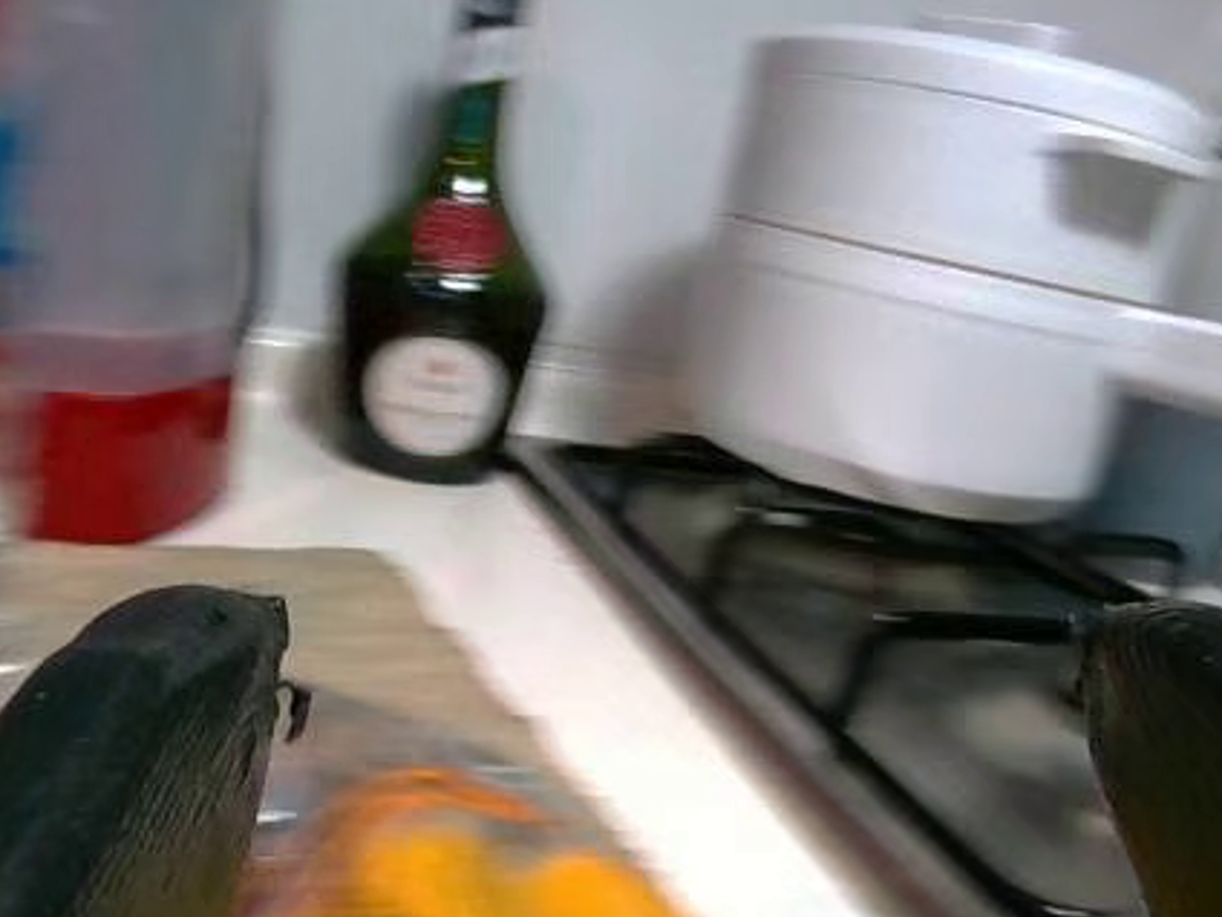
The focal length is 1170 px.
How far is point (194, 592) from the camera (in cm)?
8.9
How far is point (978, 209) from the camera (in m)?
0.43
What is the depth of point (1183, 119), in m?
0.44
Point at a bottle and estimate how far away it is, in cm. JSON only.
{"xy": [439, 286], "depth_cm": 50.8}
